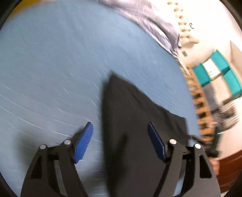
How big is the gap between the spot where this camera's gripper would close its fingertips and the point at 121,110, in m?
0.023

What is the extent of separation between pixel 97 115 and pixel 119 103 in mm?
42

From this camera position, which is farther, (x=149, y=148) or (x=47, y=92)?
(x=149, y=148)

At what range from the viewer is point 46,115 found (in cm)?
7.8

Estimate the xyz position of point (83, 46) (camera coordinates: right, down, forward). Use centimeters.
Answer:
(-6.9, -10.0, 14.4)

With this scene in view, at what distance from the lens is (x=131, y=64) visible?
214 mm

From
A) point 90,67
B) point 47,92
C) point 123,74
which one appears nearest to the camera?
point 47,92

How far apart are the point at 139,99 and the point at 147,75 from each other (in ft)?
0.342

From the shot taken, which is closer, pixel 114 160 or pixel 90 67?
pixel 114 160

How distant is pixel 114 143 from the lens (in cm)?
11.6

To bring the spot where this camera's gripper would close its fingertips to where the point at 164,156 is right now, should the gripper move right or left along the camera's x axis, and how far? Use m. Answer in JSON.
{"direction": "right", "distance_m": 0.034}

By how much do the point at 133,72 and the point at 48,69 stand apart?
0.557ft

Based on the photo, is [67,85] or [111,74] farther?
[111,74]

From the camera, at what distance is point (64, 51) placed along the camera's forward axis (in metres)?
0.116

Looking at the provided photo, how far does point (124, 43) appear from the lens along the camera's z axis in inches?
9.62

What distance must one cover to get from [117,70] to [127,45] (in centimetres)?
13.5

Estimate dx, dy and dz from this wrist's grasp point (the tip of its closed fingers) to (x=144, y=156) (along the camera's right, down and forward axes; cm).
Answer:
(4.3, 6.3, 0.7)

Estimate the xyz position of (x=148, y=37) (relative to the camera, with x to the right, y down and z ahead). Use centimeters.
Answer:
(19.4, -44.1, 52.6)

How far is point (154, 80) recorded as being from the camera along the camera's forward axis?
0.865 feet

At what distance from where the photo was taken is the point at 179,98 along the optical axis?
382 millimetres

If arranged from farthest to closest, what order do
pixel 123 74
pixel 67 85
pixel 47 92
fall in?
pixel 123 74 → pixel 67 85 → pixel 47 92

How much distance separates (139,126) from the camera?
15.4 cm

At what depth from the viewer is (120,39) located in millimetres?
241

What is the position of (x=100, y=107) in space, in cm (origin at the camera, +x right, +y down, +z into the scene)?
(-2.7, 1.0, 12.4)

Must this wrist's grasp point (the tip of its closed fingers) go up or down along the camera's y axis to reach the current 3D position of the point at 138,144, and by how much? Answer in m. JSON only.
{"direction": "down", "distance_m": 0.037}

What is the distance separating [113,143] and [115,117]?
0.037m

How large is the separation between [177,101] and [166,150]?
34.7 centimetres
